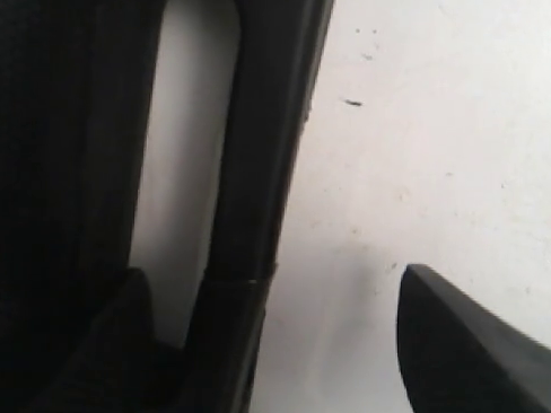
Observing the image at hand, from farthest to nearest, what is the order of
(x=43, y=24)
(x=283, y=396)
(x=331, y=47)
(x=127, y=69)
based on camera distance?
1. (x=283, y=396)
2. (x=331, y=47)
3. (x=127, y=69)
4. (x=43, y=24)

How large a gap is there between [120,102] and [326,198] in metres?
0.056

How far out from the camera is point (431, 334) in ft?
0.329

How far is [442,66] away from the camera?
127mm

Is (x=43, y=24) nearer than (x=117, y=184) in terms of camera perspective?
Yes

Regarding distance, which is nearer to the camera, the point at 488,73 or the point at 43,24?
the point at 43,24

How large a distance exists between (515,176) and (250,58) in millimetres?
74

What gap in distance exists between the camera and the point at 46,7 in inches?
3.38

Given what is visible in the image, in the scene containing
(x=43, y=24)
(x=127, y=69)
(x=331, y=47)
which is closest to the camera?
(x=43, y=24)

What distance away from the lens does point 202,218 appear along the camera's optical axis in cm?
14.4

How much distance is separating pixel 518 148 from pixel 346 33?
1.88 inches

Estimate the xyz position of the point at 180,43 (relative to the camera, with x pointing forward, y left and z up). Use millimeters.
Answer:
(132, 23, 39)

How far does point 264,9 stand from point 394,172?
0.060 m

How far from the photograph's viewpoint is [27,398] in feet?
0.226

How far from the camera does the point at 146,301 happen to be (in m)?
0.115

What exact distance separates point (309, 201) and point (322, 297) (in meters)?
0.027

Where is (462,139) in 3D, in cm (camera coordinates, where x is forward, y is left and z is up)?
(13.1, -4.4, 1.6)

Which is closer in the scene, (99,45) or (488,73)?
(99,45)

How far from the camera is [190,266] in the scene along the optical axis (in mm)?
149

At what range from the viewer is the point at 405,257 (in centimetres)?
14.1

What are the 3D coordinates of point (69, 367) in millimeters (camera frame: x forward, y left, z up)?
(78, 29, -22)

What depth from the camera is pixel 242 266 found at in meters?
0.106

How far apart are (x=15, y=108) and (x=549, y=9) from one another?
10.9 cm
